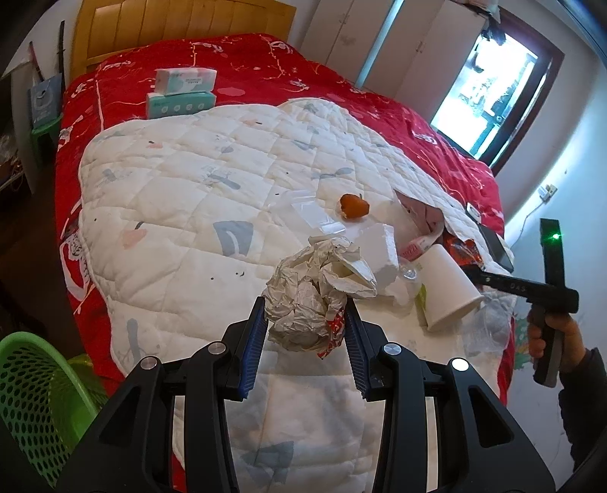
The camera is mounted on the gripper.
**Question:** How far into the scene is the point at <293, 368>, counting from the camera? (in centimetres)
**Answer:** 15.2

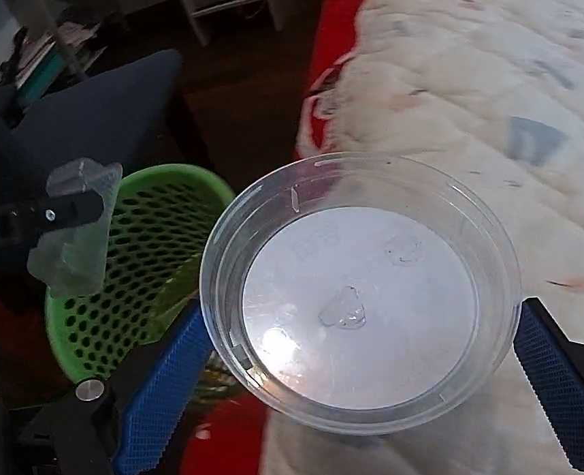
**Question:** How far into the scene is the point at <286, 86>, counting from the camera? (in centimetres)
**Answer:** 128.4

